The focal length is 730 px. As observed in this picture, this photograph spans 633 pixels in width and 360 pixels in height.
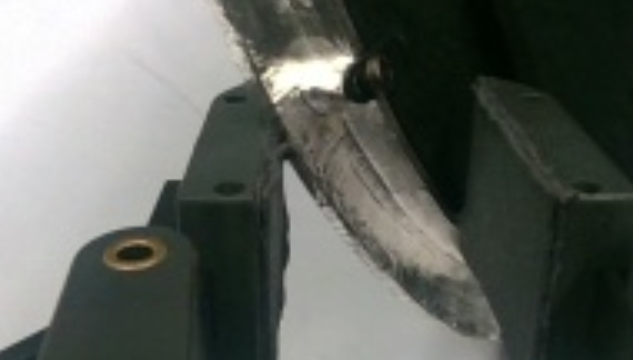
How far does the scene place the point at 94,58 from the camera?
0.730 ft

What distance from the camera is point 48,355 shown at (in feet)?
0.202

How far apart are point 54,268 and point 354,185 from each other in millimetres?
101

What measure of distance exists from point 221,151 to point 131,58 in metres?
0.145

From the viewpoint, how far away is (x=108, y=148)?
19.8 cm

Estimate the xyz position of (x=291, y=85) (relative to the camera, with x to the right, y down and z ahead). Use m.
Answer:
(-0.003, -0.012, 0.094)

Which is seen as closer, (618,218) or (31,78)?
(618,218)

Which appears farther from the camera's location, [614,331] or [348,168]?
[348,168]

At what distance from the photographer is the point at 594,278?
79 mm

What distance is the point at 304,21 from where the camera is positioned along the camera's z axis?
0.092 metres

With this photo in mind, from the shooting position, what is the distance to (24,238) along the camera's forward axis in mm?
178

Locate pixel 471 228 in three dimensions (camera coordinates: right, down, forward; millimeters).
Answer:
(22, 7, 101)

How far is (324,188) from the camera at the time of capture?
3.88 inches

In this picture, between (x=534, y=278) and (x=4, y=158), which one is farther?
(x=4, y=158)

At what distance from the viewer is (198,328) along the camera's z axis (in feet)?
0.226

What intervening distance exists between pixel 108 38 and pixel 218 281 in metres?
0.167

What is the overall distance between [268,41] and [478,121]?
1.20 inches

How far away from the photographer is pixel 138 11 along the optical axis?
23.9 centimetres

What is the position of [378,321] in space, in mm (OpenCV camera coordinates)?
(14, 32, 165)

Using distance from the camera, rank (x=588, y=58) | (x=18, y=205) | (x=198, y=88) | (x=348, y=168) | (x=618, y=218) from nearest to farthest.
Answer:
(x=618, y=218) → (x=348, y=168) → (x=588, y=58) → (x=18, y=205) → (x=198, y=88)

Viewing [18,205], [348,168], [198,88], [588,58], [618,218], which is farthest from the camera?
[198,88]

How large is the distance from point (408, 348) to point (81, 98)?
0.388ft

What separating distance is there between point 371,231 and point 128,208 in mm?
100
